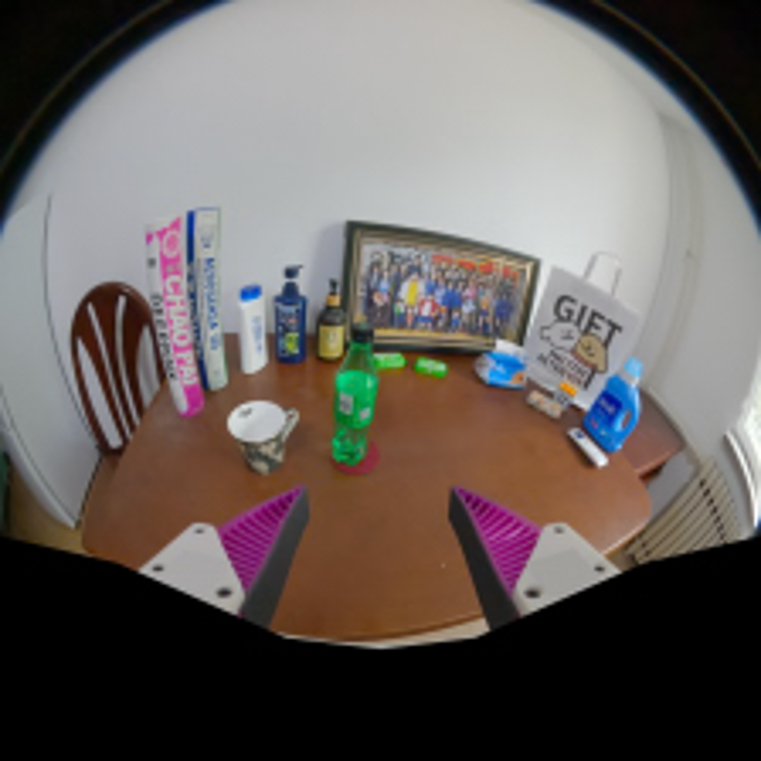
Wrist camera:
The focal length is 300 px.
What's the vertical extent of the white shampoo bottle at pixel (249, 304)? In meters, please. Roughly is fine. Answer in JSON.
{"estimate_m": 0.20}

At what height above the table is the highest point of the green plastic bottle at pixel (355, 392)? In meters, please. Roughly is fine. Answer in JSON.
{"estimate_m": 0.24}

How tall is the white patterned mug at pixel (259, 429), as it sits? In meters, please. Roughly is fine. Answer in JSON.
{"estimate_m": 0.09}

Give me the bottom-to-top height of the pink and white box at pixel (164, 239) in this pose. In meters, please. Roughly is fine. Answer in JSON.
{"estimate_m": 0.38}

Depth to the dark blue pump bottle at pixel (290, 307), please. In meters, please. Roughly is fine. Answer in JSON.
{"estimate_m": 0.65}

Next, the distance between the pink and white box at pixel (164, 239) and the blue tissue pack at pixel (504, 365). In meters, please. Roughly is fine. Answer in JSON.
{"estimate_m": 0.83}

